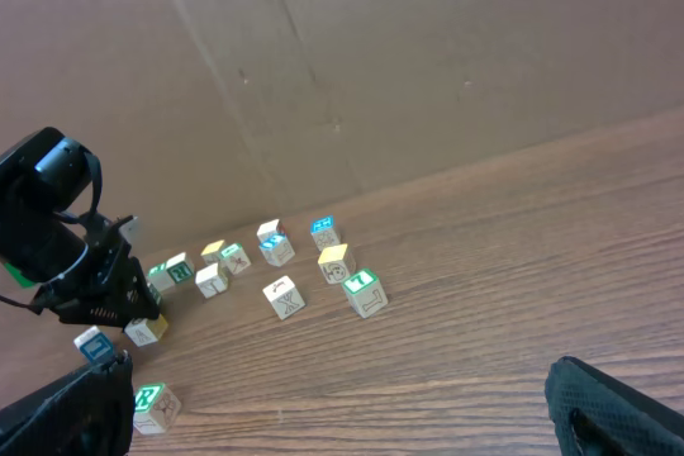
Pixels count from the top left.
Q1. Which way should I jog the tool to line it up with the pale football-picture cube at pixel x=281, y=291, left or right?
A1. left

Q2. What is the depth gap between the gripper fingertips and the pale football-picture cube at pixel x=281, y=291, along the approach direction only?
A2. 29.2 cm

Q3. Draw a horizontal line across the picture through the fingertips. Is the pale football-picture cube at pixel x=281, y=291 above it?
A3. yes

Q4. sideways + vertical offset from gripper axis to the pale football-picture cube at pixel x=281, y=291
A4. left: 7.6 cm; down: 17.0 cm

